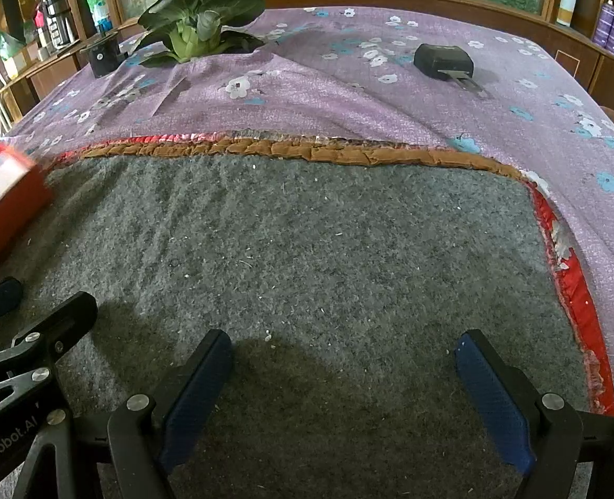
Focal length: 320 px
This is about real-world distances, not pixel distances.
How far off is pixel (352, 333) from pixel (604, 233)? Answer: ~0.173 m
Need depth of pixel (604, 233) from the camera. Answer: ~0.136 m
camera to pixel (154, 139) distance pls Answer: ~0.206 m
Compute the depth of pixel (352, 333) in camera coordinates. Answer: ~0.119 m
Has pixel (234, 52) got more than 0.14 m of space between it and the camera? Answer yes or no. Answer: yes
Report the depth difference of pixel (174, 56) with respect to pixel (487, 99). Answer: ~0.100 m
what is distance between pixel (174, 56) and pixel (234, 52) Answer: ~0.084 m
